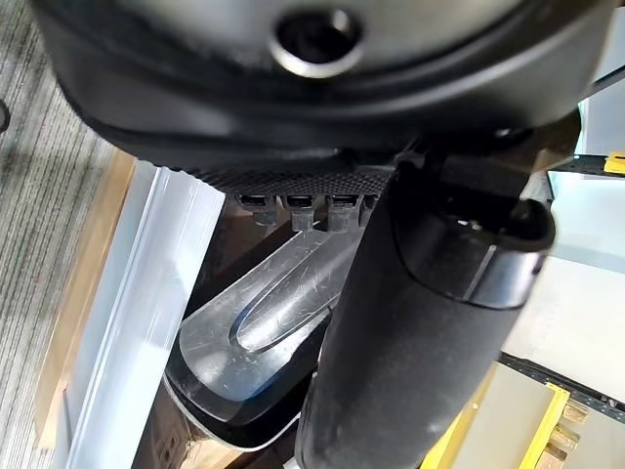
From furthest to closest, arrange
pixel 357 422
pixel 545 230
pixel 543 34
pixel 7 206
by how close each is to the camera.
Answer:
pixel 7 206, pixel 357 422, pixel 545 230, pixel 543 34

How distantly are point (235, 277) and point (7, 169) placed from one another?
0.569 metres

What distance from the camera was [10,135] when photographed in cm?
50.0

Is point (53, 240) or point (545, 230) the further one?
point (53, 240)

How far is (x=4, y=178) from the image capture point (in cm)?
50.6

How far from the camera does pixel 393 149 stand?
0.198 ft

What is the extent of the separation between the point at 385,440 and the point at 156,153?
0.094 metres

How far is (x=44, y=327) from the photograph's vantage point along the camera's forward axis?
596 mm

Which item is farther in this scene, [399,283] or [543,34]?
[399,283]

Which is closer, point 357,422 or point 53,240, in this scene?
point 357,422

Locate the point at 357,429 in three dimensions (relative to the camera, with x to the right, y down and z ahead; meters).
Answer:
(0.009, 0.053, 0.086)

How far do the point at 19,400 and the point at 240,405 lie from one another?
0.644 m

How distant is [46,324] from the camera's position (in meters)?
0.597

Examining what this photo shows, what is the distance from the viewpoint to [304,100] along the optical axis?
0.050 meters

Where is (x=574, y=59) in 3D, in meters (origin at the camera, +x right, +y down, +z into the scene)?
(0.036, -0.027, 0.042)

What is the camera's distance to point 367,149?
61 mm

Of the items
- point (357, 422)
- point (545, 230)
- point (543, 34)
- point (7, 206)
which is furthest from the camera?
point (7, 206)

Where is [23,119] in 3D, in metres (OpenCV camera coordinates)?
(-0.532, -0.226, 0.509)

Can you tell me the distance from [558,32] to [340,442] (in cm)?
10.5

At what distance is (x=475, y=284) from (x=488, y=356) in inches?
0.87

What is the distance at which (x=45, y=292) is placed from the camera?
0.584 m

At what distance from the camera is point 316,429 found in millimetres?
95

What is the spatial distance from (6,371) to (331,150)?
0.840m
